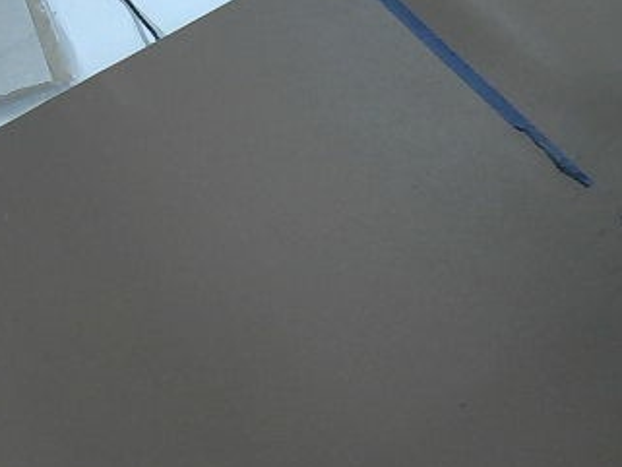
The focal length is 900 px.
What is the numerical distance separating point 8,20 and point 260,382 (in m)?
0.45

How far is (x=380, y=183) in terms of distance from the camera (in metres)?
0.56

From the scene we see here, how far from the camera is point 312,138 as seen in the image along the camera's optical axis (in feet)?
1.88

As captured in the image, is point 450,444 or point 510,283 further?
point 510,283

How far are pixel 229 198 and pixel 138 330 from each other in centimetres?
10.1

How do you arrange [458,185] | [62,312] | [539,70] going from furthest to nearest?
[539,70], [458,185], [62,312]

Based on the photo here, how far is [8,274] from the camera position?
52.9 cm

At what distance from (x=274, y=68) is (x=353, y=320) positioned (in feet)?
0.63

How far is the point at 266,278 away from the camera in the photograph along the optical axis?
524 mm

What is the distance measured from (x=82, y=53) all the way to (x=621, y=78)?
42.4 centimetres

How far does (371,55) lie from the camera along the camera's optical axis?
0.61 m

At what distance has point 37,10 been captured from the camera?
2.538ft

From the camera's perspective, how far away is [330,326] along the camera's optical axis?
50.7 centimetres

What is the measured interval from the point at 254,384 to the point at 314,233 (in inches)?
3.99

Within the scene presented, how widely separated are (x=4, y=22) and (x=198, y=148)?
299 millimetres

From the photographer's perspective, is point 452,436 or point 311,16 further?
point 311,16

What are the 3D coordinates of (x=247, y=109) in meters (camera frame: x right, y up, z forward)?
(-0.042, 0.080, 0.587)

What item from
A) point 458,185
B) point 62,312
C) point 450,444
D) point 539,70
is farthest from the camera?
point 539,70

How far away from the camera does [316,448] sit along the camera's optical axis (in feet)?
1.55

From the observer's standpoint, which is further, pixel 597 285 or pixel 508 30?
pixel 508 30

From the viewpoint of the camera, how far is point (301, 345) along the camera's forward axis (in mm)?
502

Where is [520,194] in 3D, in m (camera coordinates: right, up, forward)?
(0.123, 0.022, 0.549)

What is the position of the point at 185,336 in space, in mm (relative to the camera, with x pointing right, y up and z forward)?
(-71, -58, 506)
